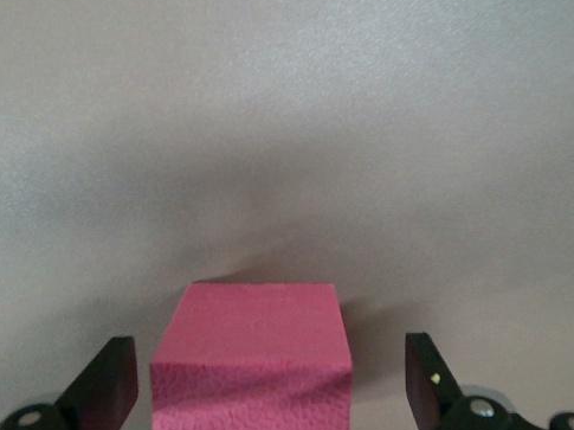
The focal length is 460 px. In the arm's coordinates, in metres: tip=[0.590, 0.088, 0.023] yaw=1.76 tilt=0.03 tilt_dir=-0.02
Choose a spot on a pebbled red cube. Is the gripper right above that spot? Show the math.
Pebbled red cube: pixel (253, 363)
Where the gripper would land: (272, 340)
Error right in the image ≈ -0.003 m
Error up in the image ≈ 0.011 m (measured parallel to the ground, though from here the point appears below the landing spot)
Image right, in the arm's axes = (cos(yaw), sin(yaw)) = (cos(1.76), sin(1.76)) = (-0.188, 0.982)
Image up, in the arm's axes = (-sin(yaw), cos(yaw)) = (-0.982, -0.188)
Move = error right · image right + error up · image up = -0.003 · (-0.188, 0.982) + 0.011 · (-0.982, -0.188) = (-0.010, -0.005) m
Goal = tip + move = (0.590, 0.088) + (-0.010, -0.005) = (0.580, 0.083) m
Distance to move = √((-0.010)² + (-0.005)²) = 0.011 m
Lined up (within 0.02 m)? 0.011 < 0.02, so yes
